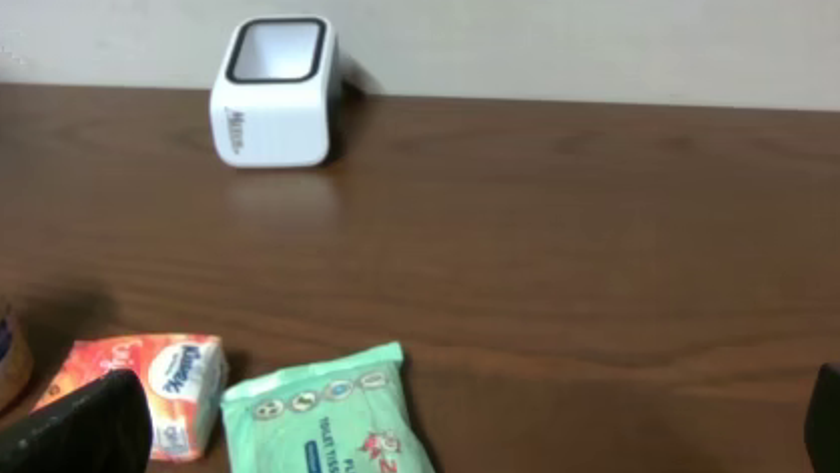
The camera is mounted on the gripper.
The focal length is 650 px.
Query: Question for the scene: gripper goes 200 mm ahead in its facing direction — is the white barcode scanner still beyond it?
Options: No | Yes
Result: Yes
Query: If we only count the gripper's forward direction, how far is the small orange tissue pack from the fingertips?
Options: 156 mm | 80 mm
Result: 156 mm
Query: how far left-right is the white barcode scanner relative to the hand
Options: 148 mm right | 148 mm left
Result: 148 mm left
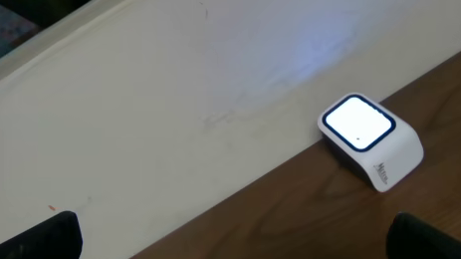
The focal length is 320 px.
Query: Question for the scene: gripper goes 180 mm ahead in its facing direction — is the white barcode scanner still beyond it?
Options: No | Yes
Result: Yes
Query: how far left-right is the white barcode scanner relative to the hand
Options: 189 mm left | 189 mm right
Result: 189 mm right
